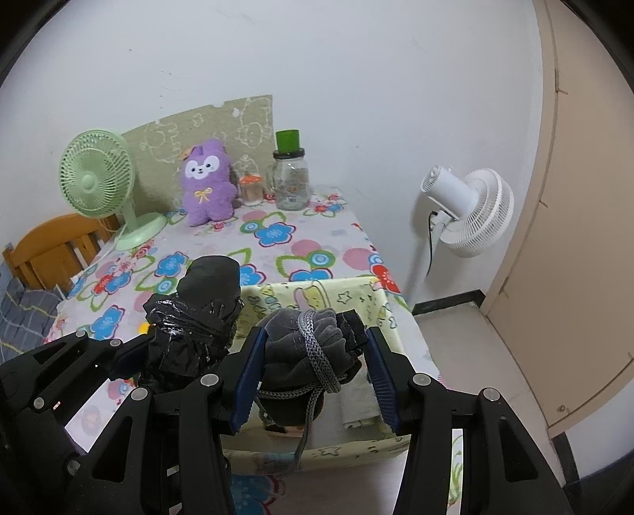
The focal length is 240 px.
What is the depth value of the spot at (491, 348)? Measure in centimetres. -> around 98.1 centimetres
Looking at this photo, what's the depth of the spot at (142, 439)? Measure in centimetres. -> around 4.3 centimetres
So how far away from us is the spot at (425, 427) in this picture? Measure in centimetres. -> around 5.4 centimetres
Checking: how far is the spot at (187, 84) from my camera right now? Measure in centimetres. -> around 42.2 centimetres
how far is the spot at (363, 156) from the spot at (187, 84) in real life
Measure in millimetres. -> around 535 millimetres
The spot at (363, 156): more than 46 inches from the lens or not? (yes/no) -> no
